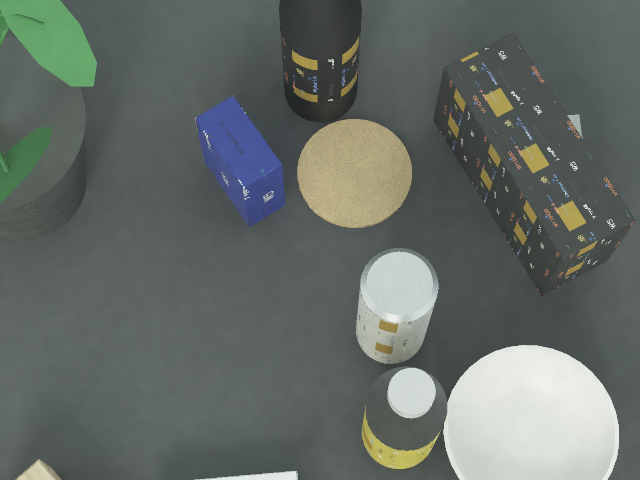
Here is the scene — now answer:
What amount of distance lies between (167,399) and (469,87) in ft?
1.073

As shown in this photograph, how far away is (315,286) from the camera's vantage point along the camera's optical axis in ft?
3.365

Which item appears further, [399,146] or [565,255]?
[399,146]

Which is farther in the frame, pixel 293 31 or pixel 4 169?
pixel 293 31

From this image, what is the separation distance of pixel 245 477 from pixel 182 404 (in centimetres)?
8.0

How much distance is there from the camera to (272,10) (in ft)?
3.610

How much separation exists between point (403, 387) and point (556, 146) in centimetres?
23.6

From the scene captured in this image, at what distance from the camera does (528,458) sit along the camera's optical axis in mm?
980

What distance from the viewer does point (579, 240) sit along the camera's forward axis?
0.932 metres

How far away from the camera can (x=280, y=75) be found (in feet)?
3.549

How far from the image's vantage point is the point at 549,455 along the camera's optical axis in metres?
0.980

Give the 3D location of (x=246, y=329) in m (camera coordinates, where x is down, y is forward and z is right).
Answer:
(0.069, 1.015, -0.057)

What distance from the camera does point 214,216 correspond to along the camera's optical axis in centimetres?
104.4

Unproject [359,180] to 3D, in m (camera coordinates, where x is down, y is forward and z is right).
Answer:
(-0.048, 1.049, 0.032)

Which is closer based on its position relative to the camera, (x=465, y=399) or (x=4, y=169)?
(x=4, y=169)

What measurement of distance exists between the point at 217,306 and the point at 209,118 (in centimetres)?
15.0

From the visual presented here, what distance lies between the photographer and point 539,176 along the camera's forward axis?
0.947 meters
